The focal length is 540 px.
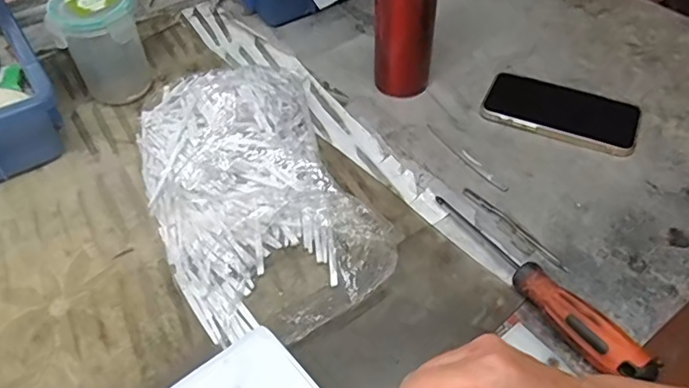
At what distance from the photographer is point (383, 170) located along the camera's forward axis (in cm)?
50.5

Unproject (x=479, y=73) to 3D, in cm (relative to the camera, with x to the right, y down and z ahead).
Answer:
(15.0, -13.4, 59.4)

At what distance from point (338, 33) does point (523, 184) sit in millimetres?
305

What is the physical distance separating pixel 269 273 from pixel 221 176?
9.4cm

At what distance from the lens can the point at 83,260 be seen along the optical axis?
44.1 cm

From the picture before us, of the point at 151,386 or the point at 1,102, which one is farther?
the point at 1,102

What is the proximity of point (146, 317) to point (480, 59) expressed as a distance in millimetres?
443

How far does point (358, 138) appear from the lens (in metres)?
0.53

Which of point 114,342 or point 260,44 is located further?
point 260,44

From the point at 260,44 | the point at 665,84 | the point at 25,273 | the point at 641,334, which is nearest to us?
the point at 641,334

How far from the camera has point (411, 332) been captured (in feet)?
1.29

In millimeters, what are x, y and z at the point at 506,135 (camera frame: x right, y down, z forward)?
(160, -57, 527)

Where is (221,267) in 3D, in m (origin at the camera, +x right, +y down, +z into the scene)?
(-0.098, 0.058, 0.425)

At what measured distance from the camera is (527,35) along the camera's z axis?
0.63 meters

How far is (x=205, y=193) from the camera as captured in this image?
0.44m

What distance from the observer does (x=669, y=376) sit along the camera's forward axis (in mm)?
361

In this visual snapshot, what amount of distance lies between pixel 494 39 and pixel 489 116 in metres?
0.14

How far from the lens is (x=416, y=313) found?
0.40 metres

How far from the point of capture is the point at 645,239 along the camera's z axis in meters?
0.44

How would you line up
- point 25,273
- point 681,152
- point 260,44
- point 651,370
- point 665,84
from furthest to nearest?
1. point 260,44
2. point 665,84
3. point 681,152
4. point 25,273
5. point 651,370

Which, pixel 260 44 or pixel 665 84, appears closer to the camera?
pixel 665 84

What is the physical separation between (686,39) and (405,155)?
376mm

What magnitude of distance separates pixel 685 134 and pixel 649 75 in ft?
0.32
